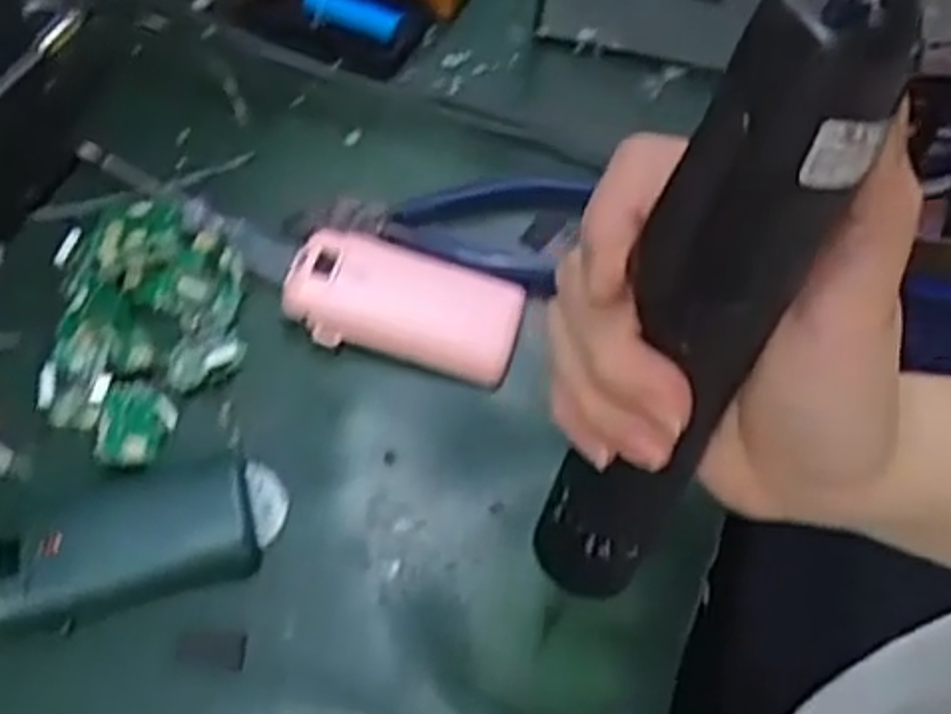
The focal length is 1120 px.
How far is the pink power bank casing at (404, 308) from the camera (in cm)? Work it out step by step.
Opposite edges: (286, 274), (519, 332)
Actual span ≈ 9.8 cm
Apparent span = √((519 − 286)² + (332 − 274)²) = 240 px
Depth = focal length × actual span / apparent span = 1120 × 9.8 / 240 = 45.7 cm
